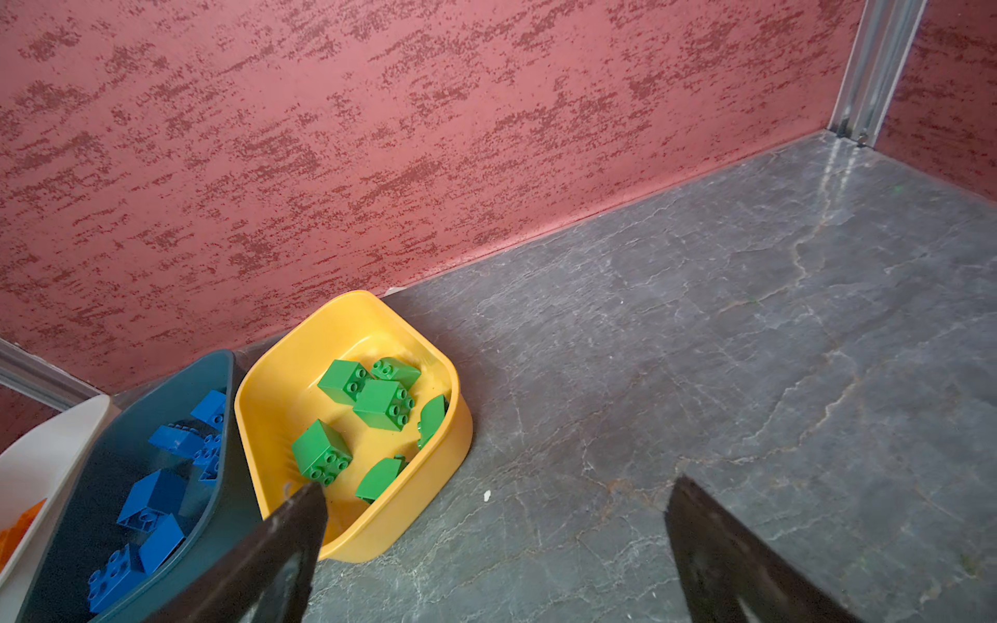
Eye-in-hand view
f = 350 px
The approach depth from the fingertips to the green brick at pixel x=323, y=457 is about 16 centimetres.
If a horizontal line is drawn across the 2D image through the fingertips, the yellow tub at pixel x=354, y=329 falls above it.
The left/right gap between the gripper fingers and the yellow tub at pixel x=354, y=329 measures 16 centimetres left.
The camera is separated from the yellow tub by 42 centimetres.
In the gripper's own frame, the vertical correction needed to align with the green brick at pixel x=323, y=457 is 16 centimetres down.
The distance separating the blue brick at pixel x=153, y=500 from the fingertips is 44 centimetres.
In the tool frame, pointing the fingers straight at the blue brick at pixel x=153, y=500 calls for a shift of 33 centimetres left and 23 centimetres down.
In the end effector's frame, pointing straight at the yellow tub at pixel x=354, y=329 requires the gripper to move down.
